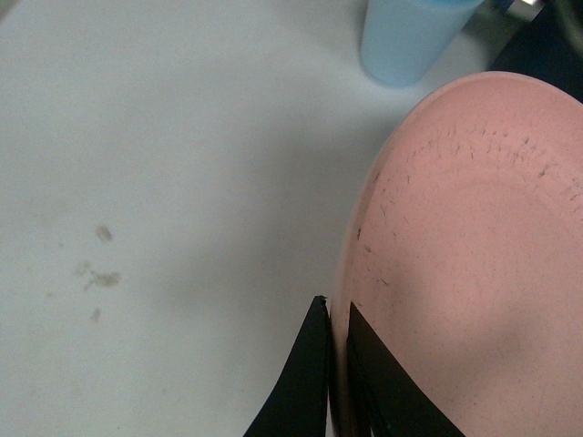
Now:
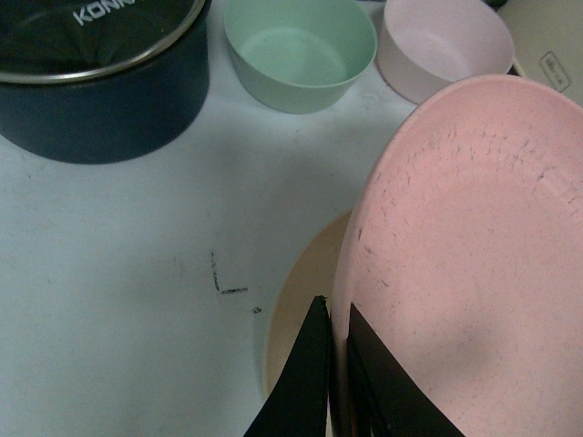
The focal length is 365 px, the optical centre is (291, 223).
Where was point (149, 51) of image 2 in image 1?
out of view
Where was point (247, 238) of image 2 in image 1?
out of view
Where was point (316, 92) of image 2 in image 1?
out of view
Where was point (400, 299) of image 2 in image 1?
moved
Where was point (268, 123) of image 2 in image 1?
out of view
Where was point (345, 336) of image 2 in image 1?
on the gripper
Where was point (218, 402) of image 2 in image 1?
out of view
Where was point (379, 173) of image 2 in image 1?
moved
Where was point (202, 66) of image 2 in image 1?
out of view
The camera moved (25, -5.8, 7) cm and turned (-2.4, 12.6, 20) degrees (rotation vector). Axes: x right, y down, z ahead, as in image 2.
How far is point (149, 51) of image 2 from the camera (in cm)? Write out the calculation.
In image 1: out of view, so can't triangulate
Depth by eye ≈ 18.7 cm
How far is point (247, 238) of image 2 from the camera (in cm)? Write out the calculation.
In image 1: out of view, so can't triangulate
Depth by eye ≈ 25.1 cm
